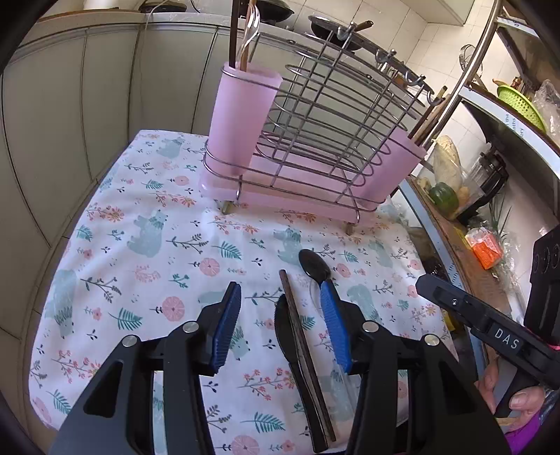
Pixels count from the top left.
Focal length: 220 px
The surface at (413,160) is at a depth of 0.227 metres.
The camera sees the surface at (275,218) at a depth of 0.281 metres.
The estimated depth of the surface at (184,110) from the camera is 0.822 metres.
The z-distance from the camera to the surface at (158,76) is 0.661 metres.
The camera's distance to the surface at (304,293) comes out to 0.223 metres.
